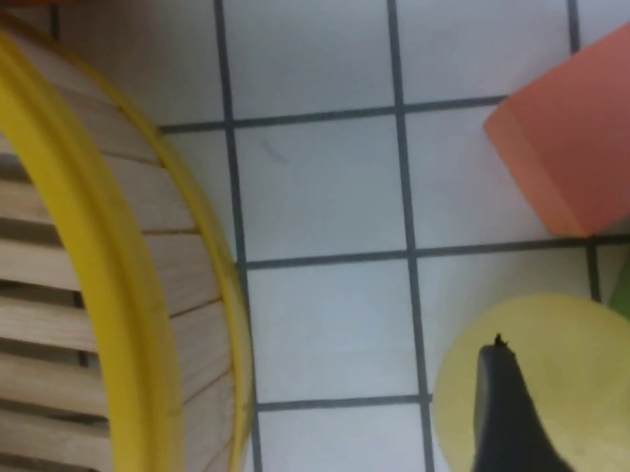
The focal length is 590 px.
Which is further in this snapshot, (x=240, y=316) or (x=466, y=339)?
(x=240, y=316)

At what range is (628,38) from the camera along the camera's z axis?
0.400 feet

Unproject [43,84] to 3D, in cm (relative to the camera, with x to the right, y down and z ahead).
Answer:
(-5.2, -2.9, 11.9)

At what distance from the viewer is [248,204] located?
166 millimetres

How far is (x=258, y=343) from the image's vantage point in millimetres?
166

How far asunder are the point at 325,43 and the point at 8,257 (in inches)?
3.74

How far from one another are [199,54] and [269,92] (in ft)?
0.074

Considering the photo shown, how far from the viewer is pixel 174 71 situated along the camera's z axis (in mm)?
170

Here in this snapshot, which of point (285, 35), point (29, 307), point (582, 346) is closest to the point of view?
point (582, 346)

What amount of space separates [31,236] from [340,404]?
0.290 feet

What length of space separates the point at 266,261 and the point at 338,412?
0.046 metres

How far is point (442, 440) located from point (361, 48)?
0.338 feet

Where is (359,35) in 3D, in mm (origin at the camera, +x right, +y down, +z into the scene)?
(12, -54, 161)

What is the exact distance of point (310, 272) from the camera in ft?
0.535

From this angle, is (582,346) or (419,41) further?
(419,41)

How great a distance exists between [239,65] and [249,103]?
1.1cm

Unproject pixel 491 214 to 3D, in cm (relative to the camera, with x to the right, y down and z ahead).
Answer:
(4.7, -0.6, 15.5)

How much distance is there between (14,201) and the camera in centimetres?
14.2

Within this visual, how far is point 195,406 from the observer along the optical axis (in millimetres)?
124

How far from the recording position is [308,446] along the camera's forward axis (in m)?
0.163

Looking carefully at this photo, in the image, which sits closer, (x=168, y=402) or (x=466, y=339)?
(x=168, y=402)

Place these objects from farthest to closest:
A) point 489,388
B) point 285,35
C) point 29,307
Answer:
point 285,35, point 29,307, point 489,388

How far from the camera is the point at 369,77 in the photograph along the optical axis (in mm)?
161
